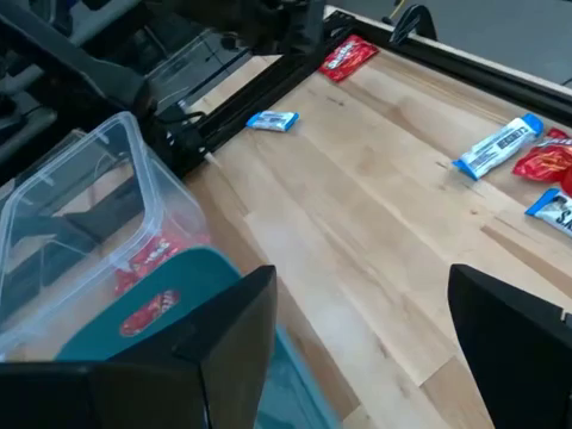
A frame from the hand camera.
Does the spot at [343, 39] fall at a range of less than 30 inches from the camera? Return a boolean.
True

Does the spot at [399, 42] fall at a range of less than 30 inches from the camera? Return a boolean.
True

Does the spot at [212, 179] fall at a range of less than 10 inches from the camera? Return a boolean.
False

Does the spot at [24, 49] fall at a range of less than 40 inches from the camera? Return a boolean.
True

Does the spot at [559, 200] fall at a range of less than 30 inches from the camera? Return a boolean.
True

Does the spot at [204, 49] fall at a range of less than 180 inches from the camera? Return a boolean.
True

Is the spot at [145, 341] at less than 2 inches from the camera? Return a boolean.
False

Using depth, how far is the spot at [559, 200] from the spot at [145, 341]? Use a full sentence.
The distance from the spot at [559, 200] to the spot at [145, 341] is 13.9 inches.

